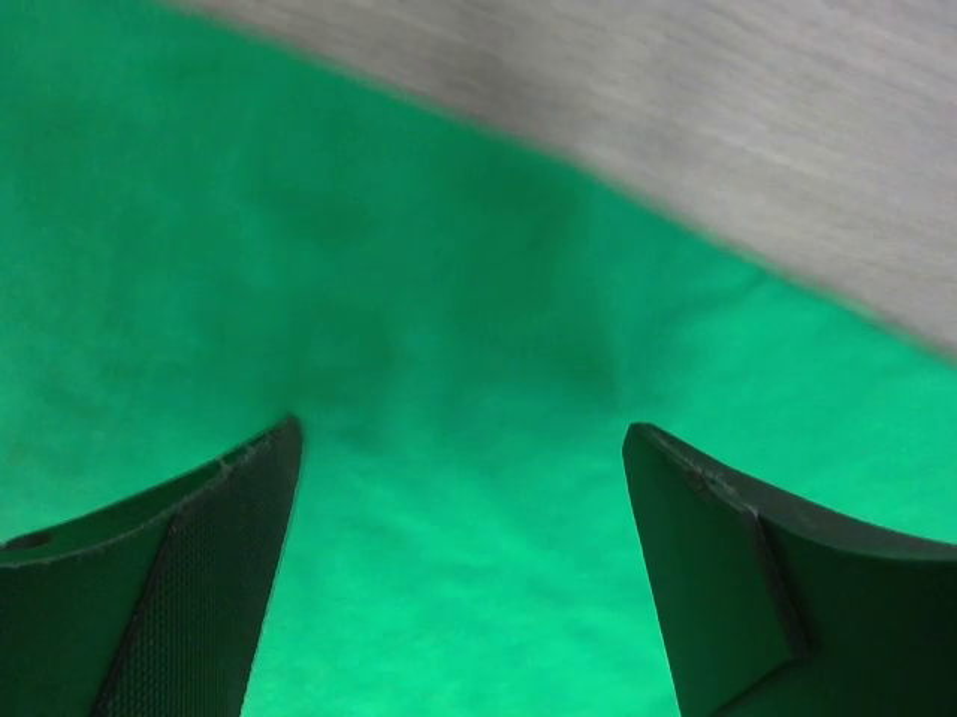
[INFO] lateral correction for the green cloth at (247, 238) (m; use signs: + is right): -0.048
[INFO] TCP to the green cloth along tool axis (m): 0.022
